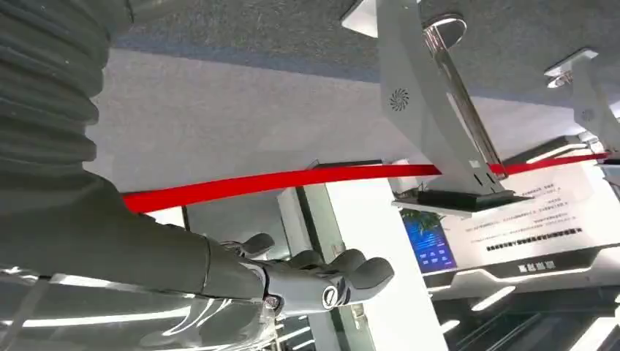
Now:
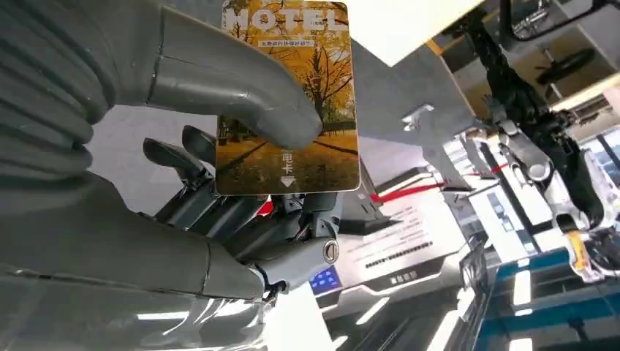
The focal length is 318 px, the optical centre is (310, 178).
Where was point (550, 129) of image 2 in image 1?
out of view
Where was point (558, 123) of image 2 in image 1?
out of view
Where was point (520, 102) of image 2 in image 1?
out of view
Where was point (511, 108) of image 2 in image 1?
out of view
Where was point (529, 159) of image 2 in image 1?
out of view
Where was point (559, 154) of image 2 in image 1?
out of view
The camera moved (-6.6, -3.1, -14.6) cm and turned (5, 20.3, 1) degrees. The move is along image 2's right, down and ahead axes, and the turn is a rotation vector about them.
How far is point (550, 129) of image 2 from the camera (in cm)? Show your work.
Same point in image 1: out of view, so can't triangulate
Depth ≈ 169.7 cm
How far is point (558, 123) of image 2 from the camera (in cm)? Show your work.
Same point in image 1: out of view, so can't triangulate
Depth ≈ 168.3 cm
